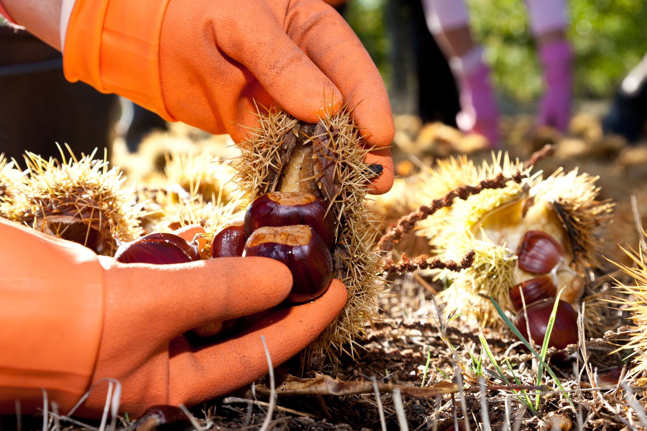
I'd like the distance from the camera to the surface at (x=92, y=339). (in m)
0.180 m

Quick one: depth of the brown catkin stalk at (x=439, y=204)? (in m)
0.263 m

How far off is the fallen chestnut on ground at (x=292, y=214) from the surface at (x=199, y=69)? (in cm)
9.9 cm

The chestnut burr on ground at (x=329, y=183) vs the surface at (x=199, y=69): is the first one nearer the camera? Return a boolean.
true

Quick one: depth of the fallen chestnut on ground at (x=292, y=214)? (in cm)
21.7 cm

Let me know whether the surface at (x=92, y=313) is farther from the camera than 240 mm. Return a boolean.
false

